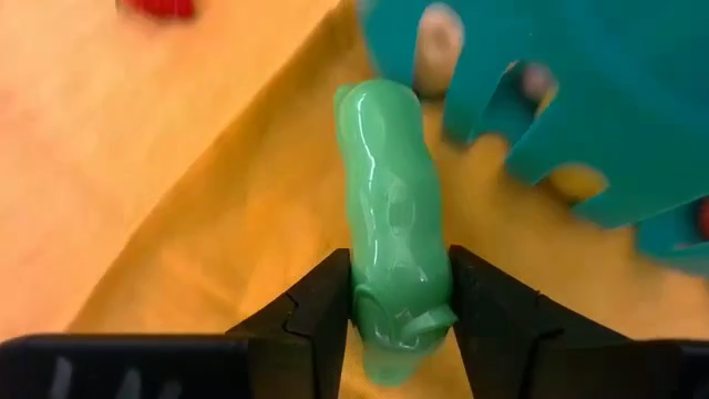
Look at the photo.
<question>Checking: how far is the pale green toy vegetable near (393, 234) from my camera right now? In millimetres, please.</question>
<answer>92</answer>
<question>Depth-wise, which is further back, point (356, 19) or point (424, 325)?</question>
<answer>point (356, 19)</answer>
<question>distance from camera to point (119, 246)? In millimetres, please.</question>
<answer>129</answer>
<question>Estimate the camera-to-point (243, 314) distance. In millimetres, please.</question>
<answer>120</answer>
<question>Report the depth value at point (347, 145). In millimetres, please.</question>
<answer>105</answer>
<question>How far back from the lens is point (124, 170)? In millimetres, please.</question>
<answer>142</answer>
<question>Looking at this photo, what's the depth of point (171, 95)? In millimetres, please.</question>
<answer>158</answer>
